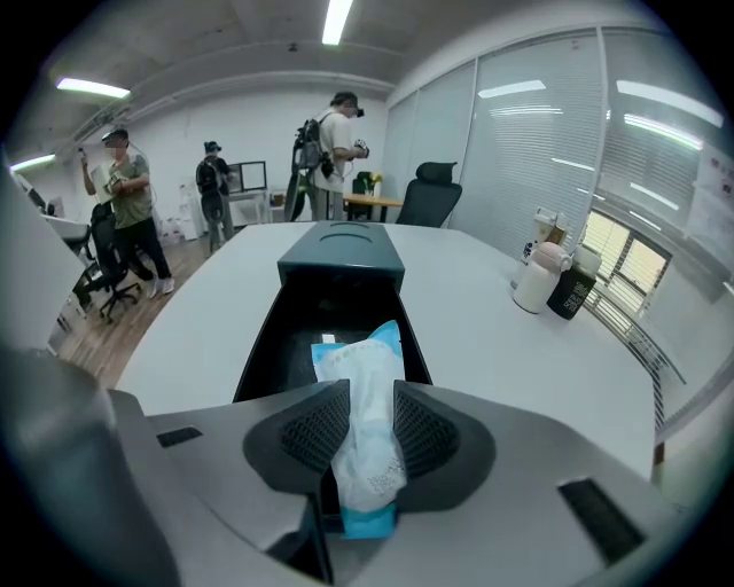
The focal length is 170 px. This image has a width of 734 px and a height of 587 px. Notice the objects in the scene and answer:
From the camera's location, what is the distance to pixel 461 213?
4.599 ft

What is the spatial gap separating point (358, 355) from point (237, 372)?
12.7 cm

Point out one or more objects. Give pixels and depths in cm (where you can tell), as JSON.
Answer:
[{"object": "white bottle", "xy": [536, 279]}, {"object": "packet", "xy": [364, 378], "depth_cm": 12.5}, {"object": "dark cup", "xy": [570, 292]}]

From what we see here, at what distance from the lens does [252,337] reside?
17.7 centimetres

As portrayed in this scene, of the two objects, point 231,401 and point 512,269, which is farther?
point 512,269

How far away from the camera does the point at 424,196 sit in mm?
1114

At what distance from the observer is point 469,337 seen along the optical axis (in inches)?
8.35

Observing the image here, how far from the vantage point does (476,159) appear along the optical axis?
111.5 cm

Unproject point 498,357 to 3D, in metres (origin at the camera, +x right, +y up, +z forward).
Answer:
(0.163, -0.080, 0.185)

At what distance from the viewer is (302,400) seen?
74 mm

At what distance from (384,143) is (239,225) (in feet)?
10.499

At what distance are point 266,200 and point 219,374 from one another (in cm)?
322.9

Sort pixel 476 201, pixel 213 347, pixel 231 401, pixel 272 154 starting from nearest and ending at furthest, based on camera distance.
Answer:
1. pixel 231 401
2. pixel 213 347
3. pixel 476 201
4. pixel 272 154

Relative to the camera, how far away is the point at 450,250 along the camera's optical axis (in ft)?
1.662

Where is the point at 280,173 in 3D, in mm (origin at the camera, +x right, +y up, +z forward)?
(-1613, 2162, 2525)

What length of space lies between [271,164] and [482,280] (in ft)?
11.960

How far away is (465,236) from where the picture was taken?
2.350 feet

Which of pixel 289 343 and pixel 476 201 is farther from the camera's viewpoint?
pixel 476 201
